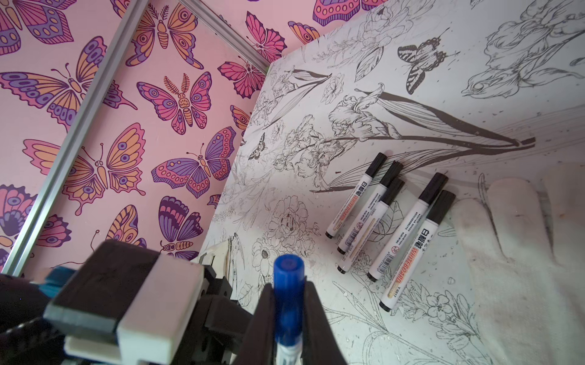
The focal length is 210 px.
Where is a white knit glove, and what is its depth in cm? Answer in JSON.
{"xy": [527, 272], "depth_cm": 16.7}
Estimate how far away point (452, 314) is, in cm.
19.3
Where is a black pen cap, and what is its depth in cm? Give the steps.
Position in the image: (445, 199)
Opposite edges: (432, 221), (449, 192)
Span in the image = sqrt((449 - 432)^2 + (221 - 192)^2) = 34 px
Physical span ≈ 3.4 cm
Depth = focal length * physical span / span in the image = 210 * 3.4 / 34 = 21.0 cm
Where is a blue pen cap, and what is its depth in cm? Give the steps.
Position in the image: (289, 265)
Opposite edges: (275, 300), (303, 300)
Span in the image = 303 - 275 = 28 px
Physical span ≈ 1.1 cm
Depth = focal length * physical span / span in the image = 210 * 1.1 / 28 = 8.3 cm
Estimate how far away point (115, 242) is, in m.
0.09
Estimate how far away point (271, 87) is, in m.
0.66
